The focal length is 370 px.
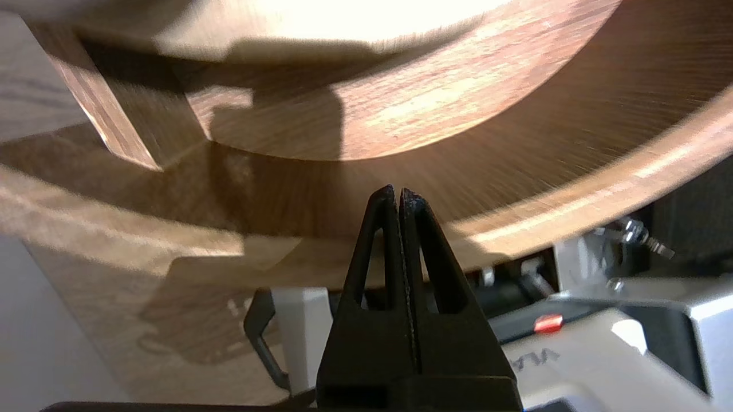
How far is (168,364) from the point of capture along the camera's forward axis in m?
0.858

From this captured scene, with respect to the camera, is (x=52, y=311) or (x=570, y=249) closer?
(x=570, y=249)

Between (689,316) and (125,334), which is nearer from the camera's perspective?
(689,316)

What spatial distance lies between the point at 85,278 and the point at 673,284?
95.8cm

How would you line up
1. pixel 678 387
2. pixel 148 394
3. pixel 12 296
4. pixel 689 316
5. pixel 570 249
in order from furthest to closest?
1. pixel 148 394
2. pixel 12 296
3. pixel 570 249
4. pixel 689 316
5. pixel 678 387

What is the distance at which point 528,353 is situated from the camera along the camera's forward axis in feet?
0.870

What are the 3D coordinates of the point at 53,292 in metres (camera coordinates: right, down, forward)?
(-0.658, 0.170, 0.772)

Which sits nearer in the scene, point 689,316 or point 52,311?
point 689,316

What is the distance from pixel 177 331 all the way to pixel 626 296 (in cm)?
85.3

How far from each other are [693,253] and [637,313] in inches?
3.36

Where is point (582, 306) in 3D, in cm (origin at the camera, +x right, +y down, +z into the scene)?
(16.8, 7.5, 29.5)

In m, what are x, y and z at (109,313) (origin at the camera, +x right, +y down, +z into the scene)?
(-0.562, 0.221, 0.800)

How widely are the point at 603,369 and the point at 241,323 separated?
760 mm

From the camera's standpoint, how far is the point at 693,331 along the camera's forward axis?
0.265 metres

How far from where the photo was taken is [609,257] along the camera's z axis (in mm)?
550

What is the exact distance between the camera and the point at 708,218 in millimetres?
316

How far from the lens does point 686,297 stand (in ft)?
0.882

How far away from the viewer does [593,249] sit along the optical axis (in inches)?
21.14

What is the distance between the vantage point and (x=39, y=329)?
2.388 feet

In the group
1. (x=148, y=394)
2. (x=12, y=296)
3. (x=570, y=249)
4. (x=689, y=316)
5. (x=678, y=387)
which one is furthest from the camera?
(x=148, y=394)

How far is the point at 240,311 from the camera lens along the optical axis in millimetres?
824

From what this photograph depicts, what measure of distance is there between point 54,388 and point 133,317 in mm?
175

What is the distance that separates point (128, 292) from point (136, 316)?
0.062 m
